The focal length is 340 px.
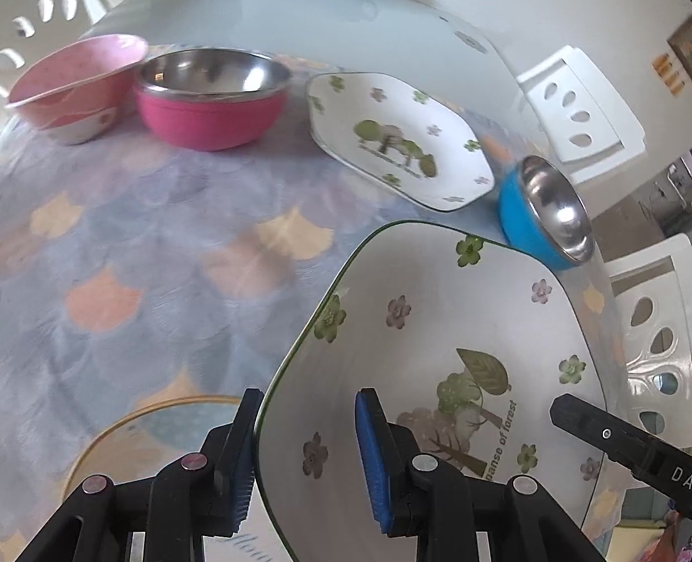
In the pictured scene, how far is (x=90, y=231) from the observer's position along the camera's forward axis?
0.543ft

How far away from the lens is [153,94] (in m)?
0.159

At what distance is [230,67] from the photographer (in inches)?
8.65

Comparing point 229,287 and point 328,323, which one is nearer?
point 328,323

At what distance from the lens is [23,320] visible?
13.0cm

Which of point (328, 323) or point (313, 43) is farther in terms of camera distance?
point (313, 43)

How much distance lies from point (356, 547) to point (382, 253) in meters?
0.107

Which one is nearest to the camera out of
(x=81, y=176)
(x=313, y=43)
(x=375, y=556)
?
(x=375, y=556)

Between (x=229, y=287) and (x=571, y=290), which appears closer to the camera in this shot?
(x=229, y=287)

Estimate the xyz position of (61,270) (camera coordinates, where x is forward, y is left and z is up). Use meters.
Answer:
(0.151, 0.170, 0.011)

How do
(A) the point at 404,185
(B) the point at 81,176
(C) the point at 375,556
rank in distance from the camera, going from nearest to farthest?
(C) the point at 375,556, (B) the point at 81,176, (A) the point at 404,185

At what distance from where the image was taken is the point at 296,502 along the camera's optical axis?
8.6 cm

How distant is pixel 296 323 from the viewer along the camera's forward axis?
0.194 m

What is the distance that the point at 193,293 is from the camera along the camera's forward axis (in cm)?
17.6

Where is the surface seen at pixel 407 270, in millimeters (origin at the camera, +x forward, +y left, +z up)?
(136, -25, 5)

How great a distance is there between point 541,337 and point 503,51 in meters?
0.810

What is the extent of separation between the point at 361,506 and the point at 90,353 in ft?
0.517

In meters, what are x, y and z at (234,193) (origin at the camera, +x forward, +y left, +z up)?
(0.208, 0.072, 0.058)

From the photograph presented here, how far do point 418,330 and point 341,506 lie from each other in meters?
0.080

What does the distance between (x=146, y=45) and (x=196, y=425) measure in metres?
0.285

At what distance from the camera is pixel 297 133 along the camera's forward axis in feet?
0.828

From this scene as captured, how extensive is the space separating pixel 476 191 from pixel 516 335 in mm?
148

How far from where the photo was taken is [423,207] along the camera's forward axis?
0.254m
